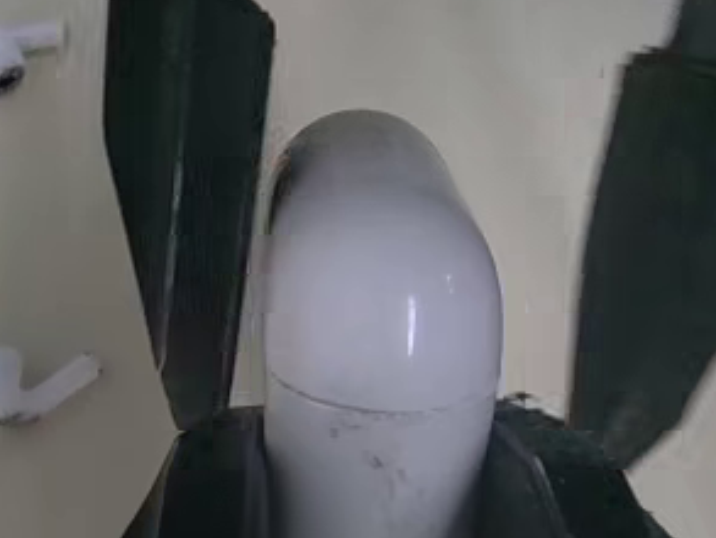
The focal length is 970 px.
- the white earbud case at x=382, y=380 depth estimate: 77 millimeters
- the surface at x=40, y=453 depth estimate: 199 millimeters
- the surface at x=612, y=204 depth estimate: 109 millimeters
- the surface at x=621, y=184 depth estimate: 108 millimeters
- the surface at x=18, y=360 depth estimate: 205 millimeters
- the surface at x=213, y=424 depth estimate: 90 millimeters
